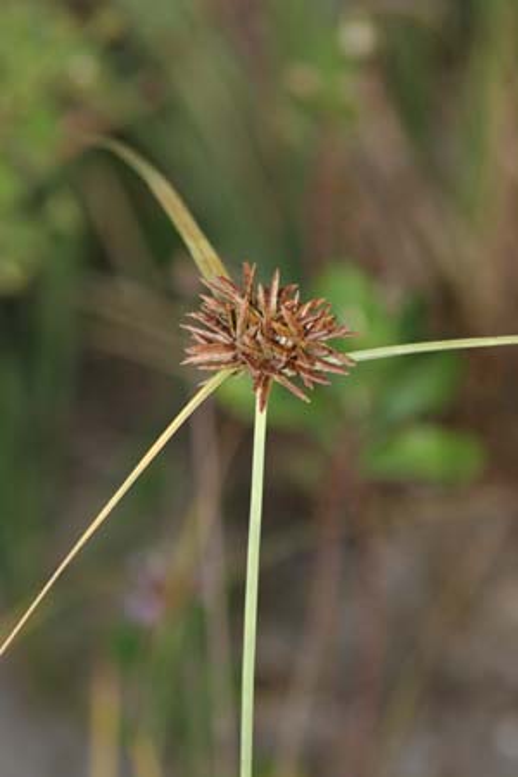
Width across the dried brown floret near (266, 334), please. 1.9 centimetres.
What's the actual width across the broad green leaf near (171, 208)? 0.3 centimetres.
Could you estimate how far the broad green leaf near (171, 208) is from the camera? 31.7 centimetres.
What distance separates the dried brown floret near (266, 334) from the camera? 23.4 centimetres.
